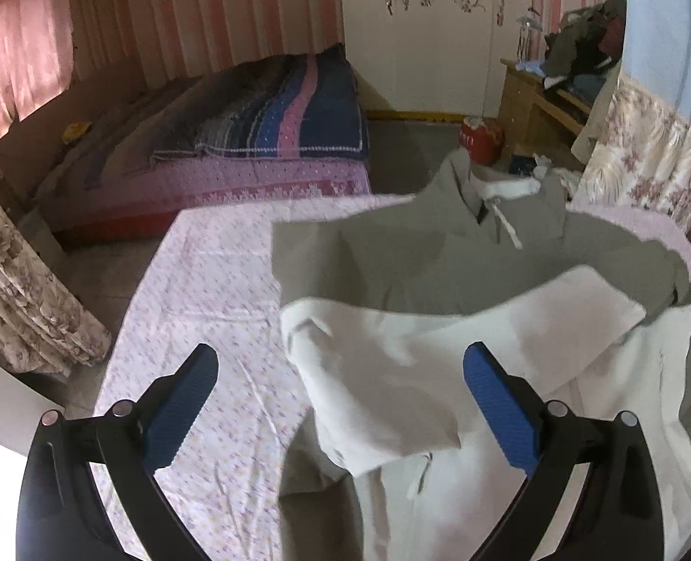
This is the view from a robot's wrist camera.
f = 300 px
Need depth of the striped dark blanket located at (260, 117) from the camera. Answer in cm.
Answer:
109
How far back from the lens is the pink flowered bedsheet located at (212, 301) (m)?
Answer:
0.30
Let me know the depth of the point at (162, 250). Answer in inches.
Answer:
14
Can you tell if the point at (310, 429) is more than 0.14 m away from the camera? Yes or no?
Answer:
yes
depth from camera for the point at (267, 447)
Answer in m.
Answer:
0.21
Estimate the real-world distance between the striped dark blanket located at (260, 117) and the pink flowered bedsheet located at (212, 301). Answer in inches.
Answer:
42
